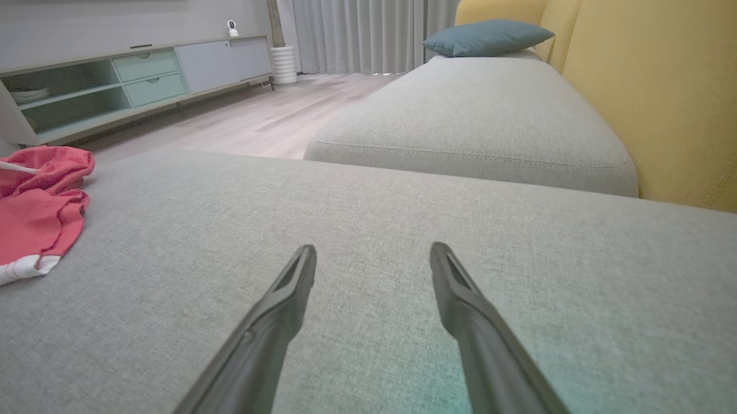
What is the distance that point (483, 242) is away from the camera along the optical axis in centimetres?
17.9

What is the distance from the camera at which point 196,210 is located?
0.241 metres

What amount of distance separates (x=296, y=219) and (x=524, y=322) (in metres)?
0.161

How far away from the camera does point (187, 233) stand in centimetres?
21.2

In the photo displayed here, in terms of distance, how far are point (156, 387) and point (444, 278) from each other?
12.9 cm

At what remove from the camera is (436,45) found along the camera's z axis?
4.668ft

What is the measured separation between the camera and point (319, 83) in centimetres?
306.7

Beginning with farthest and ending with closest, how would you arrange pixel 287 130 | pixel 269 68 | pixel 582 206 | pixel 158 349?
pixel 269 68 → pixel 287 130 → pixel 582 206 → pixel 158 349

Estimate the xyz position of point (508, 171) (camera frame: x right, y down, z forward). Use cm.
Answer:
(20.3, -8.6, 41.2)

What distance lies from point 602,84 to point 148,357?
3.020 ft

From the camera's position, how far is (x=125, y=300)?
160 millimetres

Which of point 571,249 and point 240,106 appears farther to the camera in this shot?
point 240,106

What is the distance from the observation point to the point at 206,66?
213.6 cm

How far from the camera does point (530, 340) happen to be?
0.122 m

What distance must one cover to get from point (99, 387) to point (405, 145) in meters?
0.444

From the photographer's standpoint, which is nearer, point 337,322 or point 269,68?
point 337,322

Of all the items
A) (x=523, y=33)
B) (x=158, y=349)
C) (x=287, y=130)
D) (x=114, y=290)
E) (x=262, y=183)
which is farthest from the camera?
(x=287, y=130)

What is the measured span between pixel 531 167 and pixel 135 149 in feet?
6.763

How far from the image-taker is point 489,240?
0.181 m

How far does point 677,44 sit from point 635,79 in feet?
0.389

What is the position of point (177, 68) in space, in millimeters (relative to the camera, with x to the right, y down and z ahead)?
(-1349, -1142, 1949)

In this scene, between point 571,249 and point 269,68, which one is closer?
point 571,249

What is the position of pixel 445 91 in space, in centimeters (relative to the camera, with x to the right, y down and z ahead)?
(16.7, -30.6, 61.9)
